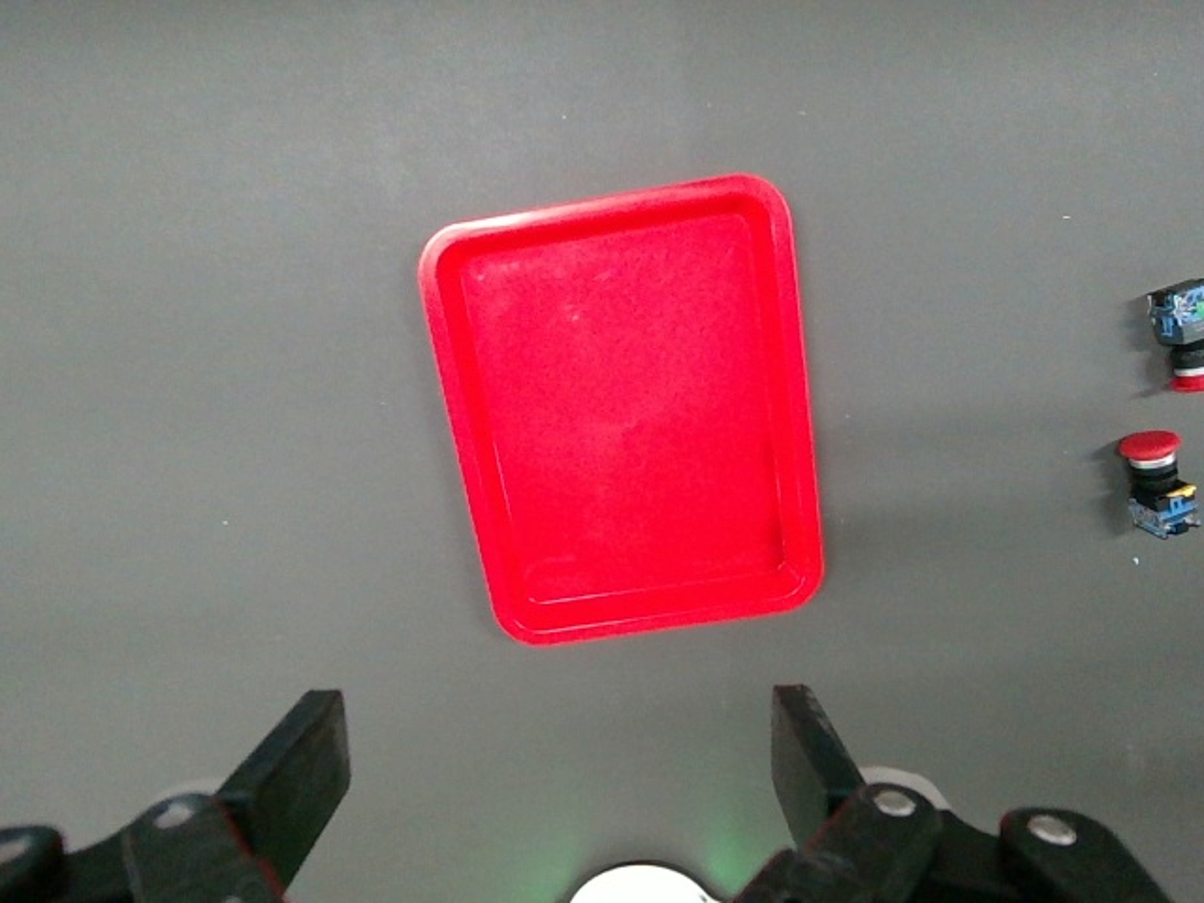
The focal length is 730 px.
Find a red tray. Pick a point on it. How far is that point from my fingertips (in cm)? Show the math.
Where the fingertips would meet: at (562, 735), depth ~ 16.4 cm
Red tray: at (616, 337), depth ~ 55.4 cm
Forward = object depth - fingertip depth = 55.4 - 16.4 = 39.0 cm
Right of the fingertips ~ 1.7 cm
Down from the fingertips ~ -15.5 cm
Total distance = sqrt(forward**2 + right**2 + down**2) = sqrt(39.0**2 + 1.7**2 + (-15.5)**2) = 42.0 cm
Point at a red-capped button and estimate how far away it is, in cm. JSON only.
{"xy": [1156, 443], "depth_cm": 55.8}
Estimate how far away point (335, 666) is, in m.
0.633
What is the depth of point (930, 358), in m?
0.555
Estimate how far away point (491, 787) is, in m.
0.662
